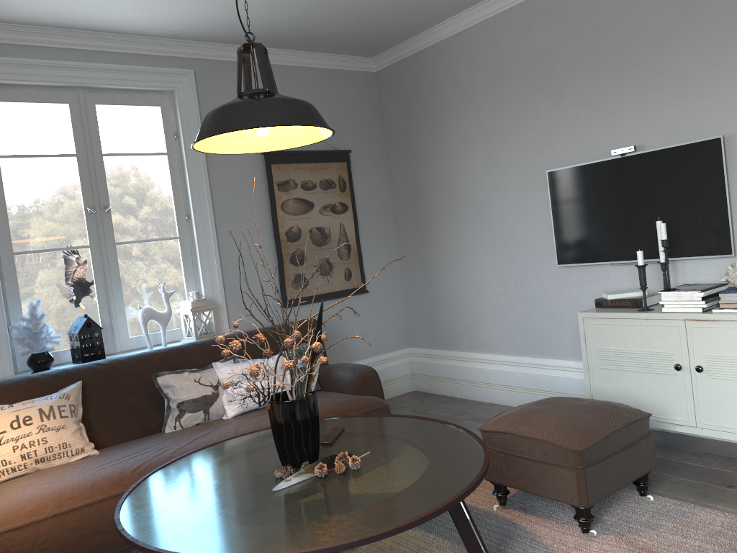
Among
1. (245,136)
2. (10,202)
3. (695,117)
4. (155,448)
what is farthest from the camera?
(10,202)

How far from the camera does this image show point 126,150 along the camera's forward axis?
4.06 meters

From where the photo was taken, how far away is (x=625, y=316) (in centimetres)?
318

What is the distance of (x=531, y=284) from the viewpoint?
4.26 m

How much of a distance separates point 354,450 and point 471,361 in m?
2.49

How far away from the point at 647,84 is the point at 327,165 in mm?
2317

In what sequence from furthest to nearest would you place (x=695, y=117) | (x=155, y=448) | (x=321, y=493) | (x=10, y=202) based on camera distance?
(x=10, y=202)
(x=695, y=117)
(x=155, y=448)
(x=321, y=493)

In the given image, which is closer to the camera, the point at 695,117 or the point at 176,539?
the point at 176,539

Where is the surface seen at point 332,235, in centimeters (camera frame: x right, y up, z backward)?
(-27, 29, -489)

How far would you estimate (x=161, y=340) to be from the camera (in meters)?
4.14

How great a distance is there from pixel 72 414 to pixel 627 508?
255 centimetres

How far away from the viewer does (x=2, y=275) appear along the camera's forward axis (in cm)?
363

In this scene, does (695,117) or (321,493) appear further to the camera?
(695,117)

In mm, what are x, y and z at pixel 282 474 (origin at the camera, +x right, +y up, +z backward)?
(-295, -693, -2192)

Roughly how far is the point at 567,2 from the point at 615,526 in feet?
9.51

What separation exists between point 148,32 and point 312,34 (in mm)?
1082

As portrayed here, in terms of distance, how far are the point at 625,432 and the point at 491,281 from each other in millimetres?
2044

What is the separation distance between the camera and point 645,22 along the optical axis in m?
3.43

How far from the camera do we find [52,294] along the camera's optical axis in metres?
3.77

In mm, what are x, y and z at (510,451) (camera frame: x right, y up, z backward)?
(600, -755, -2696)

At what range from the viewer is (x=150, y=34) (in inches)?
159

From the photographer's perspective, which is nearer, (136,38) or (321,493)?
(321,493)

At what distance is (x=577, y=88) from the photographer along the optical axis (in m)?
3.81
